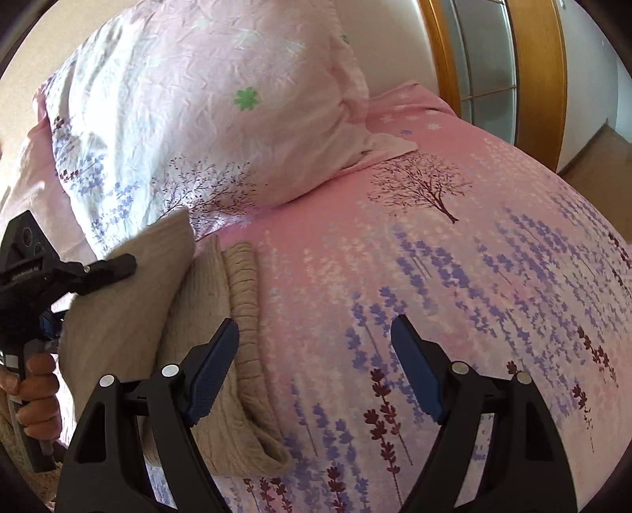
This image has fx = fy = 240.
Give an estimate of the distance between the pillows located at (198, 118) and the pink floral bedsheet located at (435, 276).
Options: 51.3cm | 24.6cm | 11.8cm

24.6cm

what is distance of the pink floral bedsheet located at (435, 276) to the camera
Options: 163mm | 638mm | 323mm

163mm

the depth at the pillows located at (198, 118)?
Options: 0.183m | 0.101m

0.183m

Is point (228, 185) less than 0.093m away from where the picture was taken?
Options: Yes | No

No

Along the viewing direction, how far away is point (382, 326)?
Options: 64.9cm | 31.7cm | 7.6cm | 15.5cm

15.5cm

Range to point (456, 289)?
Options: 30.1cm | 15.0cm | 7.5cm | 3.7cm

15.0cm

